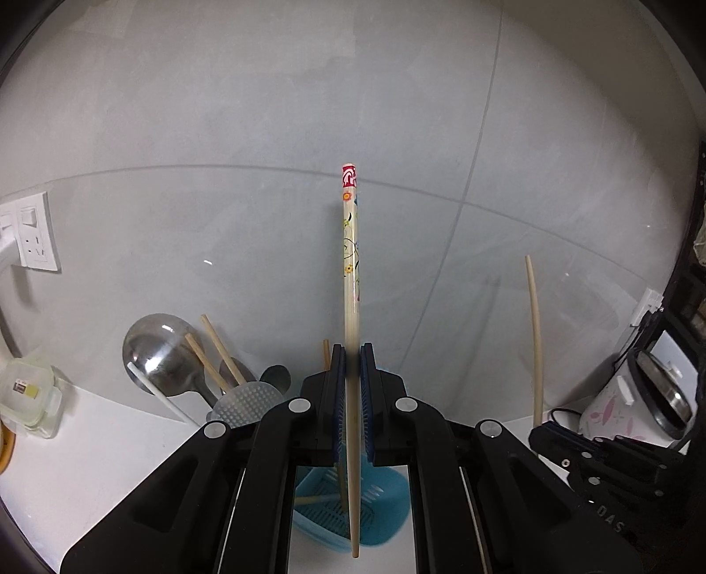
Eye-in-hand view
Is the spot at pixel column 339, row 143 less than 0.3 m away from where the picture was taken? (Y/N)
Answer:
Y
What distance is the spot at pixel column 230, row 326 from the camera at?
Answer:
0.221 m
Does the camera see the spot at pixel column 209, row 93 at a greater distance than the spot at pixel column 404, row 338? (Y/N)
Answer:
N
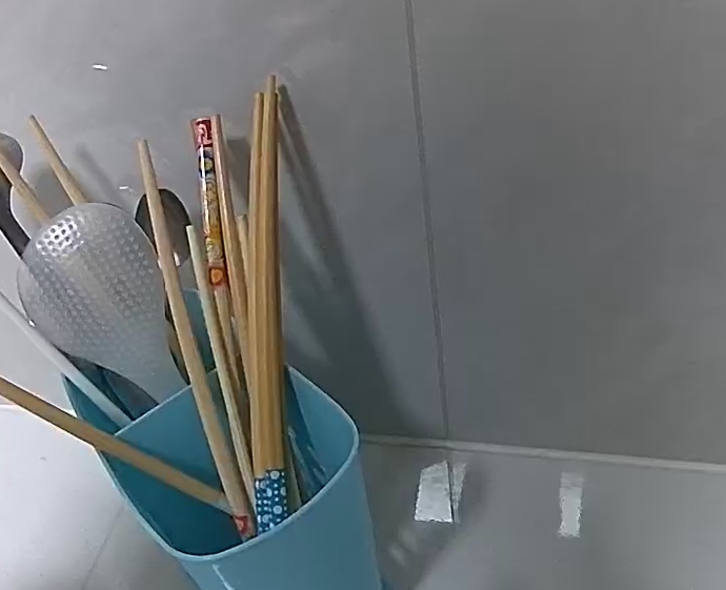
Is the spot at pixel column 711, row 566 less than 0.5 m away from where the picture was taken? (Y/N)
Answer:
Y
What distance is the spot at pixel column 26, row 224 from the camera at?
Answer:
0.287 m
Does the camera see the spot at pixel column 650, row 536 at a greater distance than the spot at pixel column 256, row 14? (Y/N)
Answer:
Y
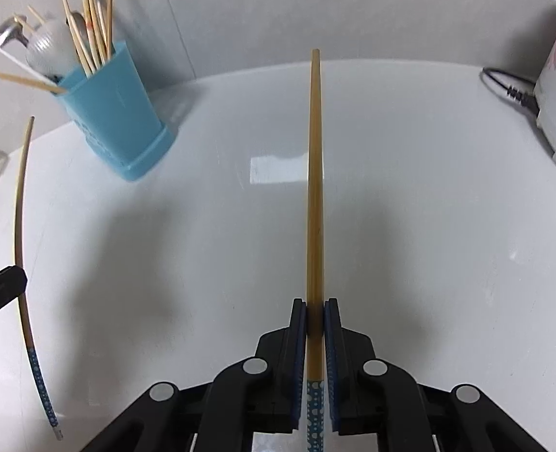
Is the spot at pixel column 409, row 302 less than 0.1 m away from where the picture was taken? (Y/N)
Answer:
N
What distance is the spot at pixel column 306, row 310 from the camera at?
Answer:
0.116 m
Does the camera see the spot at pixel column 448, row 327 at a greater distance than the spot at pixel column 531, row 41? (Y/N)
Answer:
N
